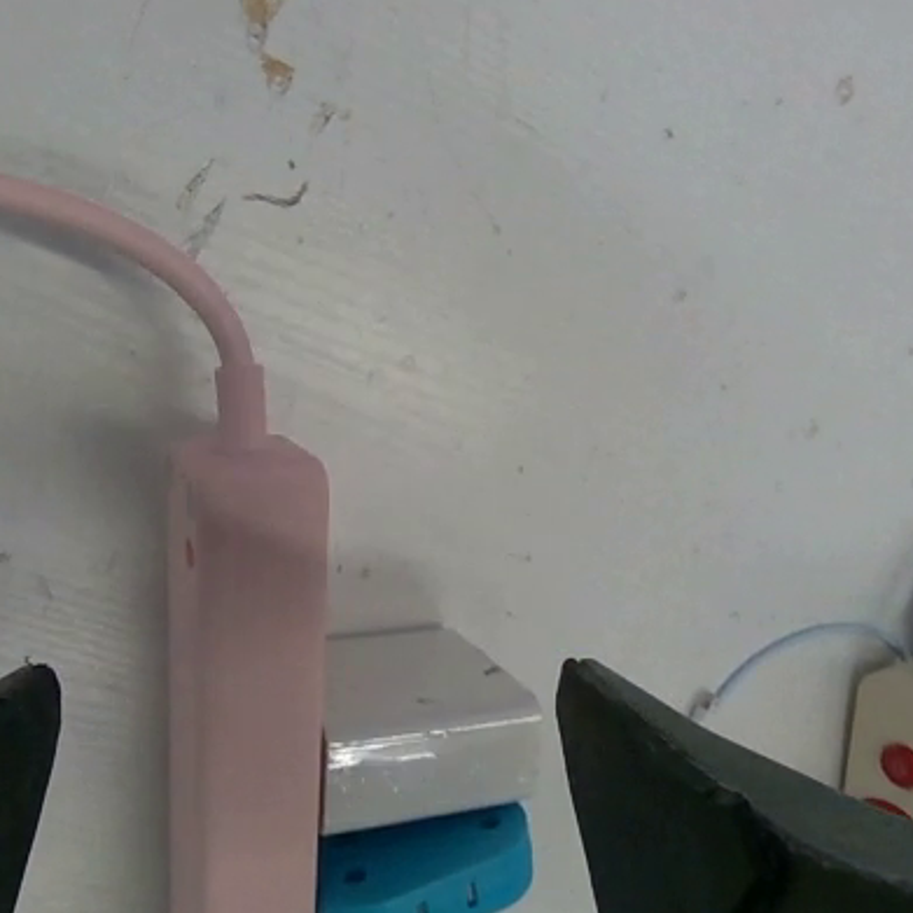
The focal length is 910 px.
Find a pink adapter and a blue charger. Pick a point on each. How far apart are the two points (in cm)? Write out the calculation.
Pink adapter: pixel (248, 498), depth: about 18.0 cm
Blue charger: pixel (400, 888), depth: about 20.7 cm
Difference across the image: about 9.4 cm
Depth difference = 20.7 - 18.0 = 2.7 cm
Straight-line distance = sqrt(difference across the image^2 + depth difference^2) = sqrt(9.4^2 + 2.7^2) = 9.8 cm
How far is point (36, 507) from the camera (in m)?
0.22
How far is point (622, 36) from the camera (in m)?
0.24
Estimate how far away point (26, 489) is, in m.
0.22
